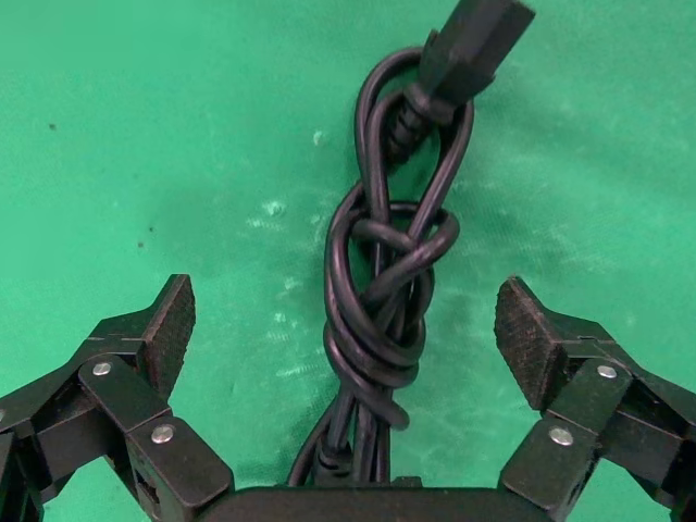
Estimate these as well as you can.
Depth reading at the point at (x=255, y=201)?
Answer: Roughly 7.1 in from the viewpoint.
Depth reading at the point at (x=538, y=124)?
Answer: Roughly 7.2 in from the viewpoint.
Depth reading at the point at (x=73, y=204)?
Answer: Roughly 7.0 in from the viewpoint.
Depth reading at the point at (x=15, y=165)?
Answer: Roughly 6.8 in from the viewpoint.
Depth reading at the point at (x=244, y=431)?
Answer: Roughly 7.7 in from the viewpoint.
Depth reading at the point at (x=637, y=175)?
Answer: Roughly 7.4 in from the viewpoint.
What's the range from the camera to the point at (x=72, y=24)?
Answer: Roughly 6.6 in from the viewpoint.
